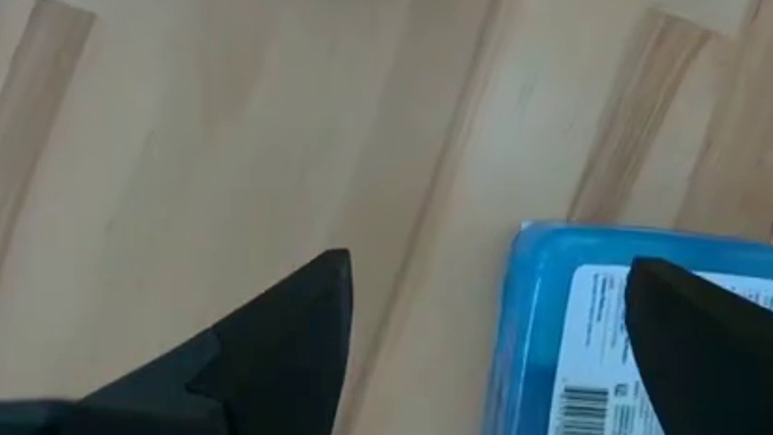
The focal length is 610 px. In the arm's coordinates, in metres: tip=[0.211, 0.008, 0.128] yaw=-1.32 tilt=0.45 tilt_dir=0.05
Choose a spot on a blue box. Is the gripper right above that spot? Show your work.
Blue box: at (595, 344)
Going straight down, the gripper lands at: (431, 250)
Gap right in the picture ~ 0.050 m
Gap up in the picture ~ -0.029 m
Picture right, in the arm's axes = (cos(yaw), sin(yaw)) = (cos(-1.32), sin(-1.32)) = (0.248, -0.969)
Picture up, in the arm's axes = (-sin(yaw), cos(yaw)) = (0.969, 0.248)
Move = gap right * picture right + gap up * picture up = 0.050 * (0.248, -0.969) + (-0.029) * (0.969, 0.248) = (-0.016, -0.056) m
New position = tip + move = (0.211, 0.008) + (-0.016, -0.056) = (0.195, -0.048) m
Length of the move = sqrt((-0.016)**2 + (-0.056)**2) = 0.058 m
Lined up (within 0.02 m)? 0.058 >= 0.02, so no
